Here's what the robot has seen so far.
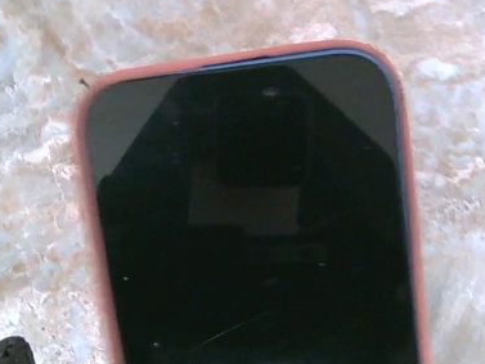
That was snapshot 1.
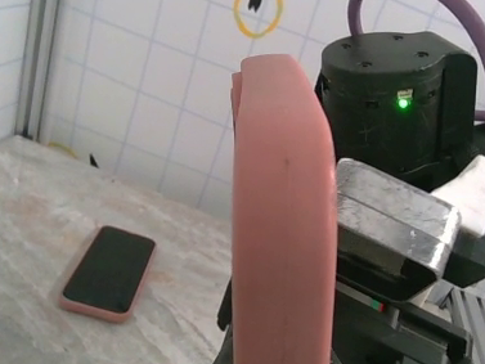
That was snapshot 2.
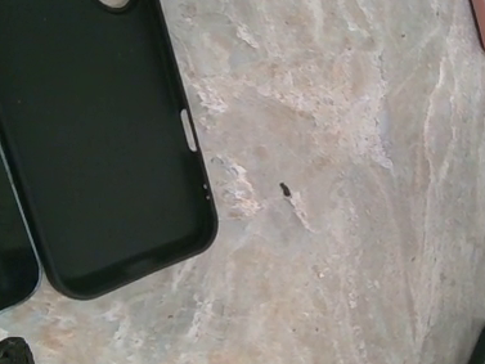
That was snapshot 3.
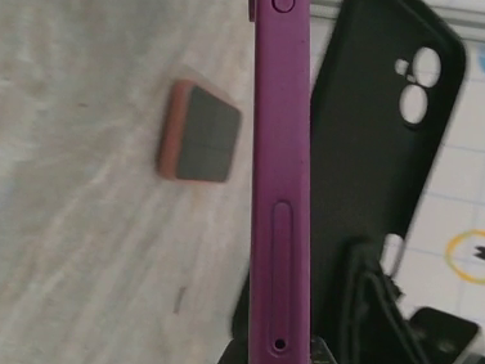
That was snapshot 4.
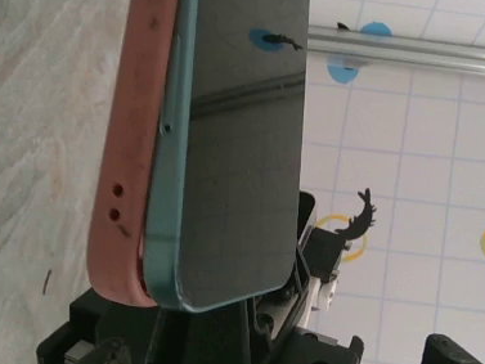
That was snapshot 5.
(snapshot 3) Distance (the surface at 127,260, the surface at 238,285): 6 centimeters
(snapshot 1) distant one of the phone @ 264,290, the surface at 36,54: The surface at 36,54
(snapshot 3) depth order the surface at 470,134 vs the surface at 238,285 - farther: The surface at 470,134
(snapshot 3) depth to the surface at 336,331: 27 centimeters
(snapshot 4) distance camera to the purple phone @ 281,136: 7 centimeters
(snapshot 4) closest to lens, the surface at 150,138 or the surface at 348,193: The surface at 348,193
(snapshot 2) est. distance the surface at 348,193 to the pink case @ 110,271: 46 centimeters
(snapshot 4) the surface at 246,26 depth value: 48 centimeters
